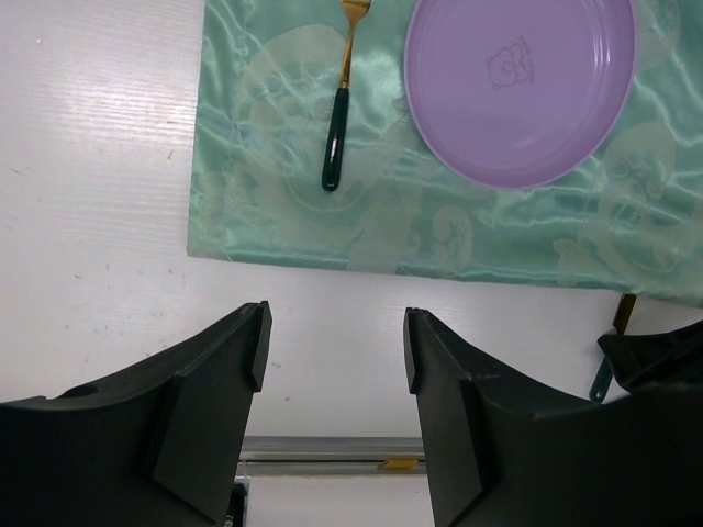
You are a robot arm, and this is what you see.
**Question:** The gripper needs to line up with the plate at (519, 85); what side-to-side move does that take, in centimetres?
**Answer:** 14.6 centimeters right

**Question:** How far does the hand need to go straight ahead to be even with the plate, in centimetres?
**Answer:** 27.1 centimeters

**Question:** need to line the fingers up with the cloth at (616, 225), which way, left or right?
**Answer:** right

